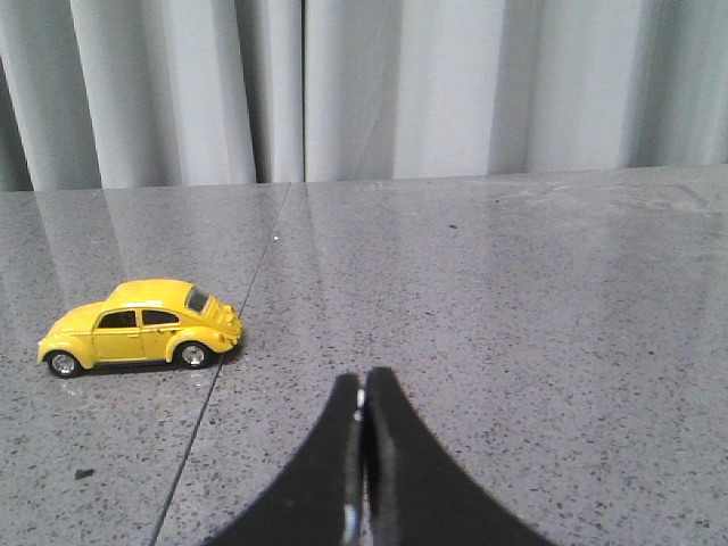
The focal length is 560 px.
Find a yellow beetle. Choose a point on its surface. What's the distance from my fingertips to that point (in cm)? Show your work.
Where the fingertips would meet: at (374, 413), depth: about 11.7 cm
Yellow beetle: at (155, 319), depth: about 30.3 cm
Forward = object depth - fingertip depth = 30.3 - 11.7 = 18.6 cm
Right of the fingertips: about -11.3 cm
Down from the fingertips: about 0.0 cm
Total distance = sqrt(forward^2 + right^2 + down^2) = sqrt(18.6^2 + (-11.3)^2 + 0.0^2) = 21.8 cm
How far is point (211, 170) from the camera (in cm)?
69.7
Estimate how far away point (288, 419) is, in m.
0.267
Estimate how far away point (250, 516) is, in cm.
6.7
